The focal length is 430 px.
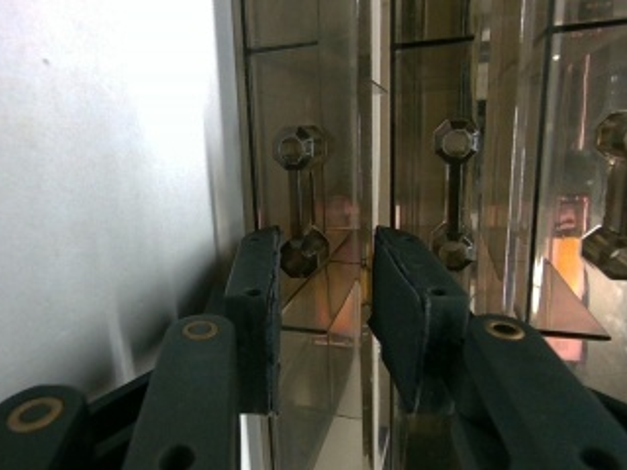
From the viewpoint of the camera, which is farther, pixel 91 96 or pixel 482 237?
pixel 482 237

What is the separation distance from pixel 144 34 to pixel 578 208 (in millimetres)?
97

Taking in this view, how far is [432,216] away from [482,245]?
0.018 m

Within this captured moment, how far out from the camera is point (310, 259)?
94 millimetres

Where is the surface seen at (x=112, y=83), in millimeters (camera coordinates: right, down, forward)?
(-32, -24, 66)

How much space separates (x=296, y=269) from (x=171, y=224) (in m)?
0.029

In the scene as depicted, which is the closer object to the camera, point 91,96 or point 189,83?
point 91,96

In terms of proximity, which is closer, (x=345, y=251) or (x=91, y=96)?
(x=91, y=96)

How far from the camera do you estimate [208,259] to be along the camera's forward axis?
9.1 centimetres

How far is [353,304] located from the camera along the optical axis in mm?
101

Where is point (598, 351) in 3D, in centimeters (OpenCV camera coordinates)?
(6.2, 2.5, 9.5)

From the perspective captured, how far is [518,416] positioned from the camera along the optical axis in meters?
0.050

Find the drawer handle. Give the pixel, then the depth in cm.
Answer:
(302,200), 9.6 cm

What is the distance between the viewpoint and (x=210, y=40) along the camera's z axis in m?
0.094

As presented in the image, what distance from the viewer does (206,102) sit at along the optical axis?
94 millimetres

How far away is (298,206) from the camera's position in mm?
96

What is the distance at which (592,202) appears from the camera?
0.319 ft
